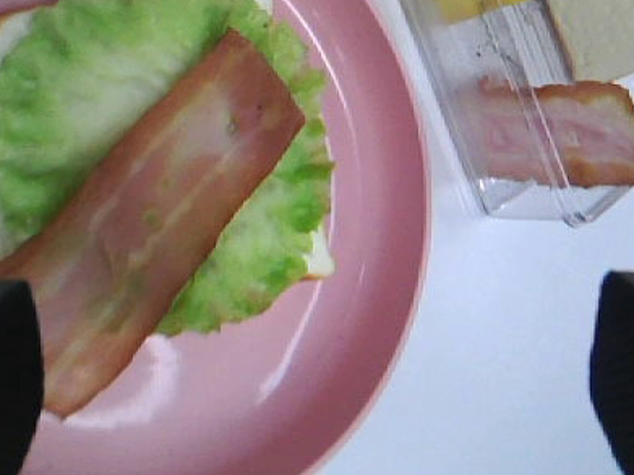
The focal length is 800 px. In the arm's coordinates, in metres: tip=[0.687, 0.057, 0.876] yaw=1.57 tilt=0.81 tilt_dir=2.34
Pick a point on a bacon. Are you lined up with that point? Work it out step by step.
Bacon: pixel (107, 269)
Spot straight below the gripper: (44, 297)
Error right in the picture ~ 0.016 m
Error up in the picture ~ 0.007 m
Picture right, in the arm's axes = (cos(yaw), sin(yaw)) = (cos(1.57), sin(1.57)) = (0.001, 1.000)
Picture up, in the arm's axes = (-sin(yaw), cos(yaw)) = (-1.000, 0.001)
Move = error right * picture right + error up * picture up = 0.016 * (0.001, 1.000) + 0.007 * (-1.000, 0.001) = (-0.007, 0.016) m
Goal = tip + move = (0.687, 0.057) + (-0.007, 0.016) = (0.680, 0.073) m
Distance to move = sqrt((-0.007)**2 + 0.016**2) = 0.017 m
Lined up (within 0.02 m)? 0.017 < 0.02, so yes
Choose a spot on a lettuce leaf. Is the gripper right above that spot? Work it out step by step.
Lettuce leaf: pixel (102, 52)
Spot straight below the gripper: (44, 297)
Error right in the picture ~ 0.015 m
Error up in the picture ~ 0.070 m
Picture right, in the arm's axes = (cos(yaw), sin(yaw)) = (cos(1.57), sin(1.57)) = (0.001, 1.000)
Picture up, in the arm's axes = (-sin(yaw), cos(yaw)) = (-1.000, 0.001)
Move = error right * picture right + error up * picture up = 0.015 * (0.001, 1.000) + 0.070 * (-1.000, 0.001) = (-0.070, 0.015) m
Goal = tip + move = (0.687, 0.057) + (-0.070, 0.015) = (0.617, 0.072) m
Distance to move = sqrt((-0.070)**2 + 0.015**2) = 0.072 m
Lined up (within 0.02 m)? 0.072 >= 0.02, so no
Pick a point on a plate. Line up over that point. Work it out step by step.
Plate: pixel (218, 420)
Spot straight below the gripper: (44, 297)
Error right in the picture ~ 0.069 m
Error up in the picture ~ -0.041 m
Picture right, in the arm's axes = (cos(yaw), sin(yaw)) = (cos(1.57), sin(1.57)) = (0.001, 1.000)
Picture up, in the arm's axes = (-sin(yaw), cos(yaw)) = (-1.000, 0.001)
Move = error right * picture right + error up * picture up = 0.069 * (0.001, 1.000) + (-0.041) * (-1.000, 0.001) = (0.041, 0.069) m
Goal = tip + move = (0.687, 0.057) + (0.041, 0.069) = (0.728, 0.126) m
Distance to move = sqrt(0.041**2 + 0.069**2) = 0.080 m
Lined up before moving (within 0.02 m)? 0.080 >= 0.02, so no
